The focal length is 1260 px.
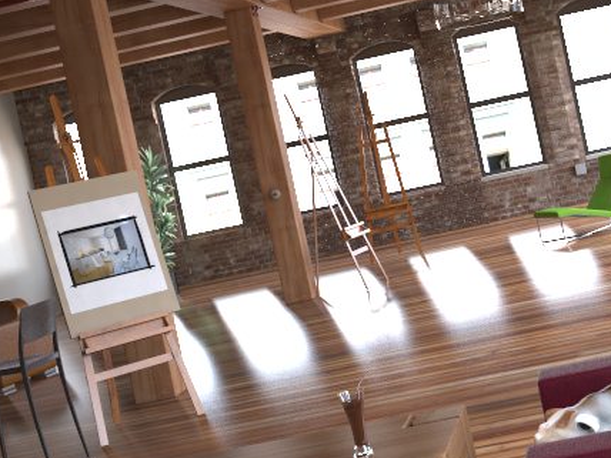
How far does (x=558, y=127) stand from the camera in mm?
17218

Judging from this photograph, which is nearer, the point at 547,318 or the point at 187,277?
the point at 547,318

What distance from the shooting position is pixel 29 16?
39.4ft

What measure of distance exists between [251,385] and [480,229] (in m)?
9.23

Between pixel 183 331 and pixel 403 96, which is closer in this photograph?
pixel 183 331

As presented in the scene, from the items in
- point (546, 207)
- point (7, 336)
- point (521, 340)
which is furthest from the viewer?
point (546, 207)

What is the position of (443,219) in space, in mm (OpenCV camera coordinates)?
(1929, -137, 17692)

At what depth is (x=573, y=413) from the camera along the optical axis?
129 inches

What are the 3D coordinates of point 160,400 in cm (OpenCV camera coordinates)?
(-97, 116, 896)

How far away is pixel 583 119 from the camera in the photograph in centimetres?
1729

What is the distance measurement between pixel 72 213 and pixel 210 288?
9.50m

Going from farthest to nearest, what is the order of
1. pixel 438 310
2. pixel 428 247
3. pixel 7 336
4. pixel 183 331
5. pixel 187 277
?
pixel 187 277, pixel 428 247, pixel 183 331, pixel 7 336, pixel 438 310

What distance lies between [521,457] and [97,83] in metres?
4.70

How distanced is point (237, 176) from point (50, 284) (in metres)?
3.11

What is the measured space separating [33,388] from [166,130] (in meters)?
7.94

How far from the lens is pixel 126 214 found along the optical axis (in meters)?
8.20

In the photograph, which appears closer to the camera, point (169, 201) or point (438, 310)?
point (438, 310)

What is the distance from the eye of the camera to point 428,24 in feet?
56.6

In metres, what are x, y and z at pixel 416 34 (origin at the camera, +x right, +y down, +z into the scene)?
(1.53, -2.71, 17.48)

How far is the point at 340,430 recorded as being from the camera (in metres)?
3.94

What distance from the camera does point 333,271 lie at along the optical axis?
1589cm

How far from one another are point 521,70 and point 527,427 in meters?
12.3

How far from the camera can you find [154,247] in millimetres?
8204
